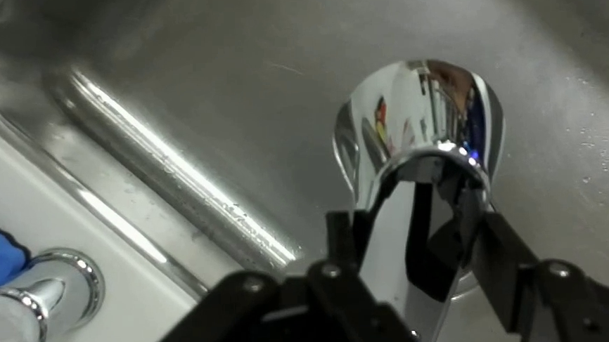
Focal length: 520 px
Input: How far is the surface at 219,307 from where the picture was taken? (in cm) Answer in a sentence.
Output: The range from the camera to the surface at 219,307 is 10.8 centimeters.
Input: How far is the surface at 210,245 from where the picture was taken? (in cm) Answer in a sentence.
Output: The range from the camera to the surface at 210,245 is 42.2 centimeters.
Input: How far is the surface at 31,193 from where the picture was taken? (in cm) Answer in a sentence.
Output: The range from the camera to the surface at 31,193 is 32.8 centimeters.
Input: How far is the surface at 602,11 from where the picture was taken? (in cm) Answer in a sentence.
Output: The range from the camera to the surface at 602,11 is 44.9 centimeters.
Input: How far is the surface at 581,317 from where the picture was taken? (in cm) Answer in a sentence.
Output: The range from the camera to the surface at 581,317 is 9.7 centimeters.
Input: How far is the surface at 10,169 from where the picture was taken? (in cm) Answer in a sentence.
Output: The range from the camera to the surface at 10,169 is 32.7 centimeters.
